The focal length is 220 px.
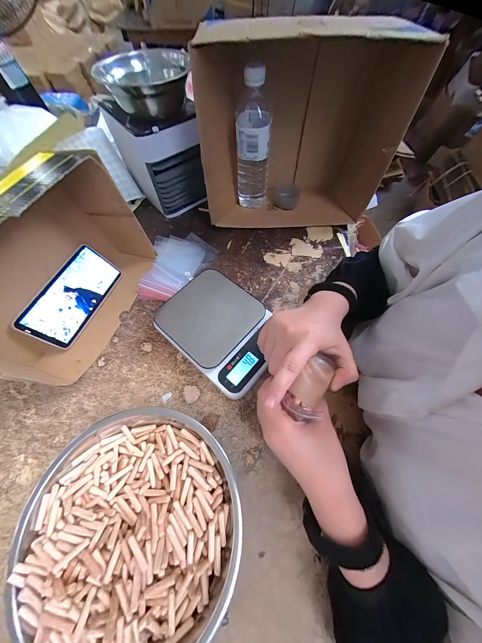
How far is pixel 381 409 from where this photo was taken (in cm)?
24.0

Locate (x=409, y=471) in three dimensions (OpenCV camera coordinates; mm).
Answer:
(159, 141, 206)

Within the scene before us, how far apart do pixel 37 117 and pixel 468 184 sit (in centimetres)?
208.6

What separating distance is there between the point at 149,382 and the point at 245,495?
0.201 meters

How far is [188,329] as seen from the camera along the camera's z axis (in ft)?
1.085

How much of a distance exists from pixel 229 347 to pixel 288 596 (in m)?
0.282

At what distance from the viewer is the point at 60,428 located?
12.16 inches

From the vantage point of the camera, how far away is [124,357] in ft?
1.164

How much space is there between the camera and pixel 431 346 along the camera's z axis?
21.5 centimetres

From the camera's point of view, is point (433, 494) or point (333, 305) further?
point (333, 305)

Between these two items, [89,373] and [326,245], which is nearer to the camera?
[89,373]

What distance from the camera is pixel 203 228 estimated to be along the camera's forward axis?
1.589 feet

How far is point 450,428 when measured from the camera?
189mm

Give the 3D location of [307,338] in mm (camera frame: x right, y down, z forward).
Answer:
(67, 17, 220)

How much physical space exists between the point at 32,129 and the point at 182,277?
0.501 m

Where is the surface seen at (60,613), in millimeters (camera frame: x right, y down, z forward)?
(-156, 253, 188)

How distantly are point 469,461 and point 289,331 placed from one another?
17.3 cm

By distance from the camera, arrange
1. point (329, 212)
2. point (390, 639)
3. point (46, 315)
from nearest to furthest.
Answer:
point (390, 639) → point (46, 315) → point (329, 212)

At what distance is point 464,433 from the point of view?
180mm

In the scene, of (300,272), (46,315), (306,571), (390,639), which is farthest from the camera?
(300,272)

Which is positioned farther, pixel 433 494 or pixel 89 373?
pixel 89 373

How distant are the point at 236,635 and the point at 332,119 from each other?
27.56 inches

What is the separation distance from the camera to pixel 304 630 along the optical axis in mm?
223
